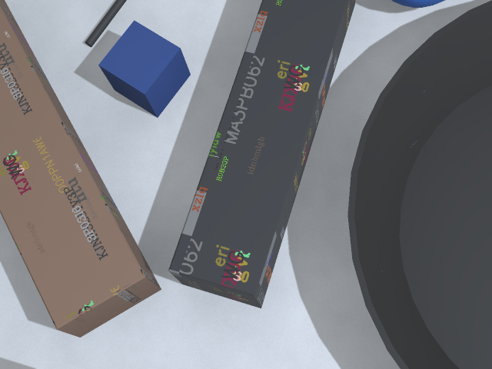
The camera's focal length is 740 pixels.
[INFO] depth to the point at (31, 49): 43 cm
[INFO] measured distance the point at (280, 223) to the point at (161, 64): 11 cm
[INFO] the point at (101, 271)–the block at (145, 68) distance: 11 cm
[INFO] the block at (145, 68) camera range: 39 cm
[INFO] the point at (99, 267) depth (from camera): 35 cm
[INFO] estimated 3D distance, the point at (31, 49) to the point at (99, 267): 15 cm
